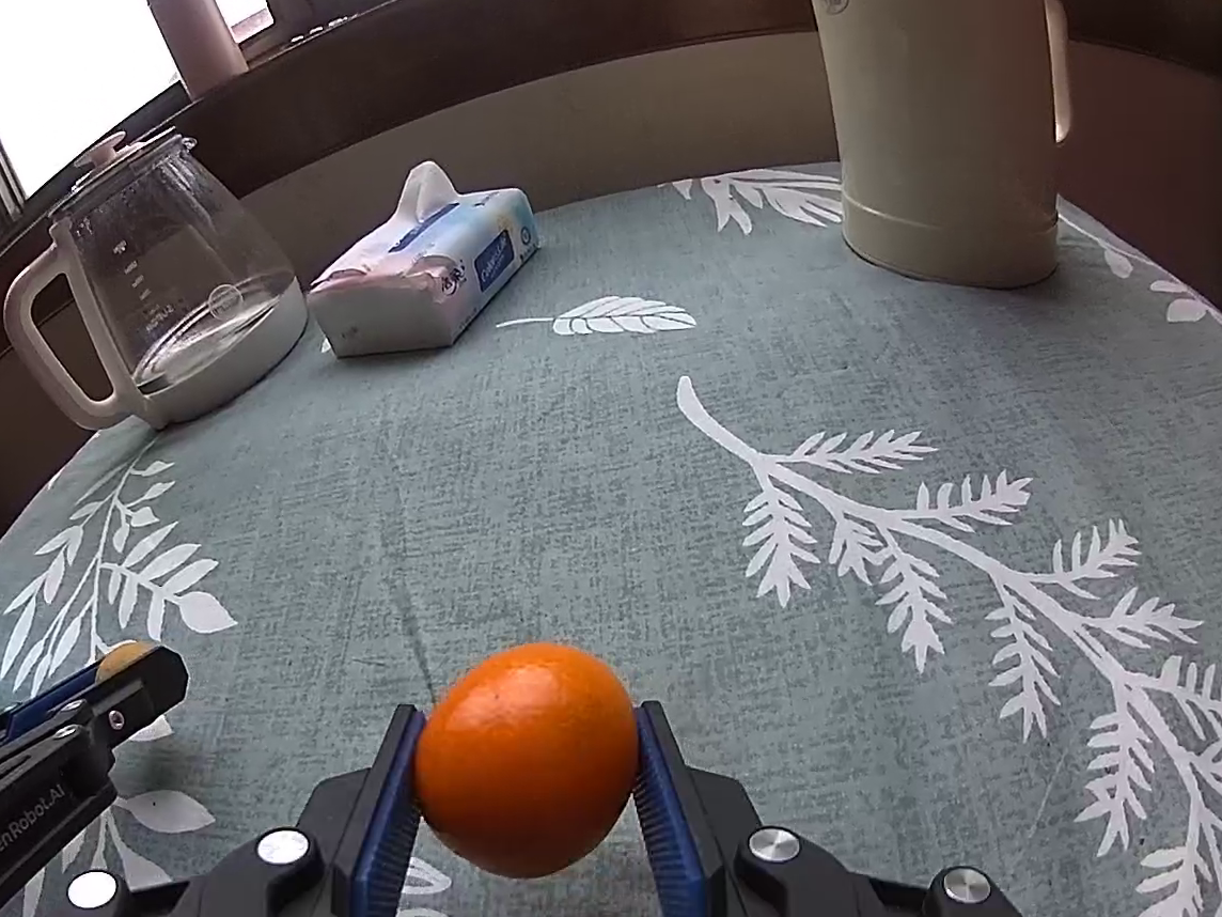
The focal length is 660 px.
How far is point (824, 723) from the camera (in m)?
0.137
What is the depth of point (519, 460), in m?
0.239
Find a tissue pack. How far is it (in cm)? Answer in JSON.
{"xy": [406, 290], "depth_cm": 32.0}
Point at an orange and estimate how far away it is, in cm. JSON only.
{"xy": [525, 757], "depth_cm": 9.6}
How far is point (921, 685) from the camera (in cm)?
13.3
